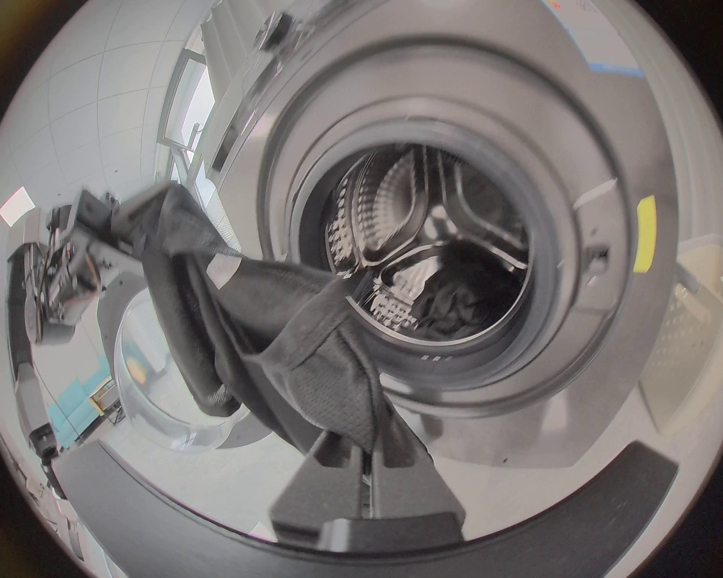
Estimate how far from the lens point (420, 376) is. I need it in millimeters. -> Approximately 267mm.
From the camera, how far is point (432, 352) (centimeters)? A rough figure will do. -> 30cm or so.
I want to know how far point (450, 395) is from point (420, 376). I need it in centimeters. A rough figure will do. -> Best guess: 5cm.
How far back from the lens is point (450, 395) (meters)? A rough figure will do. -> Close to 0.25m.
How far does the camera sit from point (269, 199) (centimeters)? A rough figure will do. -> That's 25cm.
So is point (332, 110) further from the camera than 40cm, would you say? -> Nope
